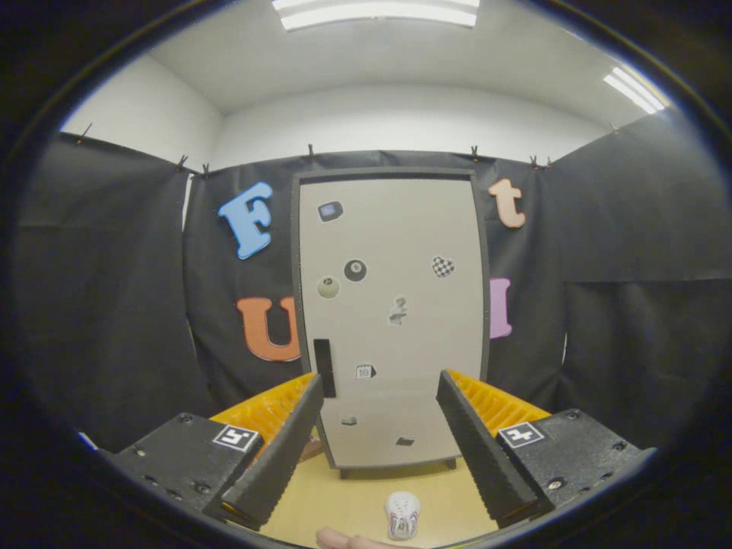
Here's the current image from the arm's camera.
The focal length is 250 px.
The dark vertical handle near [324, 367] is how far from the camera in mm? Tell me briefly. Somewhere near 479 millimetres.
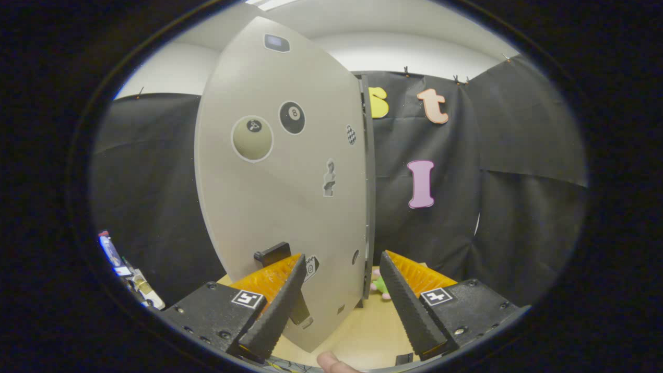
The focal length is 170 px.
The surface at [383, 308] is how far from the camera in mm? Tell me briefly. Somewhere near 510 millimetres.
